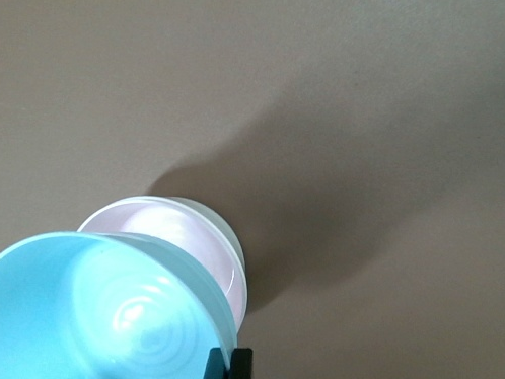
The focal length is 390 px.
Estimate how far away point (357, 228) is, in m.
0.265
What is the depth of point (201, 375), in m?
0.201
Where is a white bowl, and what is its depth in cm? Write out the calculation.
Position in the image: (230, 247)
Edges: (117, 201), (245, 283)
Apparent span = sqrt((245 - 117)**2 + (283 - 201)**2) = 152 px
Actual span ~ 9.8 cm
Depth = focal length * actual span / apparent span = 390 * 9.8 / 152 = 25.1 cm
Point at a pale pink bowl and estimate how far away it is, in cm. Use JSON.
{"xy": [184, 234], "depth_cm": 25.8}
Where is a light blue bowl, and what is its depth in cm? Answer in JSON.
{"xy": [92, 326], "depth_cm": 19.9}
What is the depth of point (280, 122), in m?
0.254
